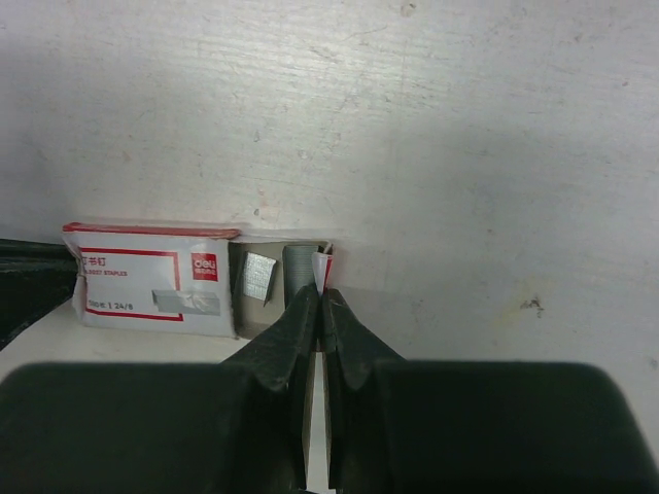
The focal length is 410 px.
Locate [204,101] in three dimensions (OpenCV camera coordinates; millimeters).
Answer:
(-42, -50, 139)

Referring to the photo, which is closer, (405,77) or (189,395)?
(189,395)

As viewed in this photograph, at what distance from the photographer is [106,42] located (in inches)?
5.44

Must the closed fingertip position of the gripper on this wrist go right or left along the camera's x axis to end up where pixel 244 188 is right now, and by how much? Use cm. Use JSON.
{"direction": "left", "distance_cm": 2.7}

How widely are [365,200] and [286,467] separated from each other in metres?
0.093

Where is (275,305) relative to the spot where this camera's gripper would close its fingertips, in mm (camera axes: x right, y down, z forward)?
(-17, 4, 5)

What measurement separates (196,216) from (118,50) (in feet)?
0.204

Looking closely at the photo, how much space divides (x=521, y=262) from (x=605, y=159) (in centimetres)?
4.1

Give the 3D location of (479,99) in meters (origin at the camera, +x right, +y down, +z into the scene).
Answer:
(0.047, -0.046, 0.125)

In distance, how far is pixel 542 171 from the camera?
0.128m

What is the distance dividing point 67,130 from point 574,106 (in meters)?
0.174

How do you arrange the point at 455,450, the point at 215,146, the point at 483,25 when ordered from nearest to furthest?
the point at 455,450
the point at 483,25
the point at 215,146

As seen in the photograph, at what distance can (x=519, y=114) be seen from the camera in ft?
0.409

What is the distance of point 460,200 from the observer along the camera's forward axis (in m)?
0.134

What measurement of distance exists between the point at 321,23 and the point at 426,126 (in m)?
0.046

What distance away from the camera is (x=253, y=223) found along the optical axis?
148 millimetres

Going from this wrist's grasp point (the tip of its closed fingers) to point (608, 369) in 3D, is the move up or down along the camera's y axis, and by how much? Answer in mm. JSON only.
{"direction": "down", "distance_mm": 25}

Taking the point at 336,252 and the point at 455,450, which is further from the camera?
the point at 336,252

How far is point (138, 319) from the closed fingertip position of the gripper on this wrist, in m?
0.071

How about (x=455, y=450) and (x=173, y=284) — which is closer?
(x=455, y=450)

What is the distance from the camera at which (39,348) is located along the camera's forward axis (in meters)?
0.179

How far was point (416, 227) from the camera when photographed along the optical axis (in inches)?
5.47

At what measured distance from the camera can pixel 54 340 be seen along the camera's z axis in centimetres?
17.6

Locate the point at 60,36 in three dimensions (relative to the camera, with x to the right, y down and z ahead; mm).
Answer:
(-93, -73, 140)

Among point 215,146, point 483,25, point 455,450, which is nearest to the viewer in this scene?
point 455,450

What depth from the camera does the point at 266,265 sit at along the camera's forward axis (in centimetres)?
15.0

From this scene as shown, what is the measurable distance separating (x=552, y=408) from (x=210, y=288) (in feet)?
0.432
